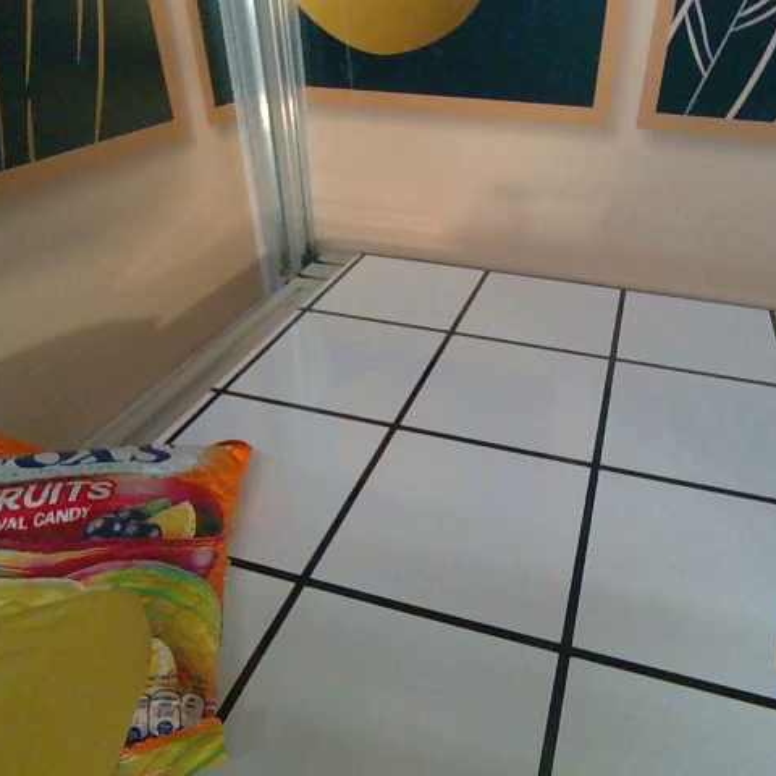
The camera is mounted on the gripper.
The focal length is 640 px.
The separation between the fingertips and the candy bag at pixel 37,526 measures 18.4 cm.
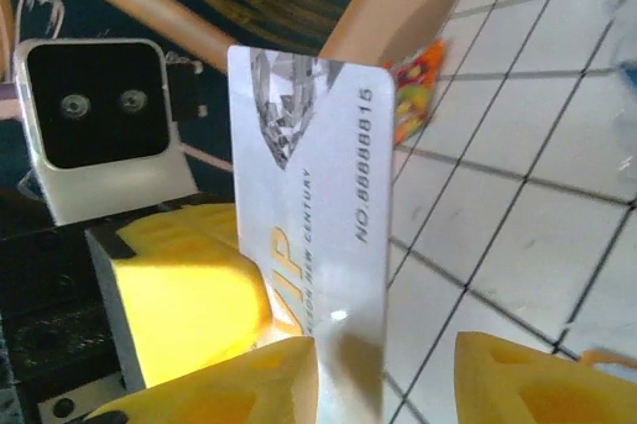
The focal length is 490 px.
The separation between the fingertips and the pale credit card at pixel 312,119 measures 4.8 cm.
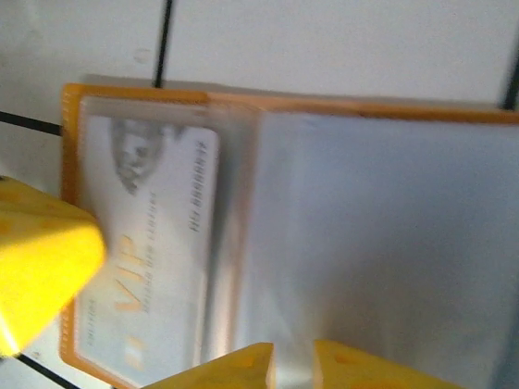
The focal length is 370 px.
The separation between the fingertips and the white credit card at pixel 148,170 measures 7.0 cm.
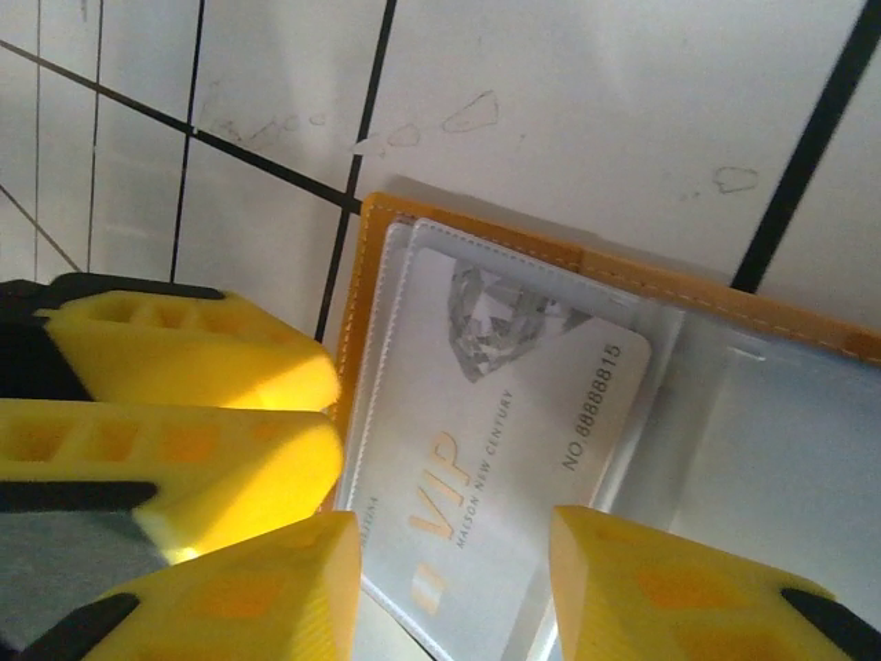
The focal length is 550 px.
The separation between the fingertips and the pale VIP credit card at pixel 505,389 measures 3.0 cm.
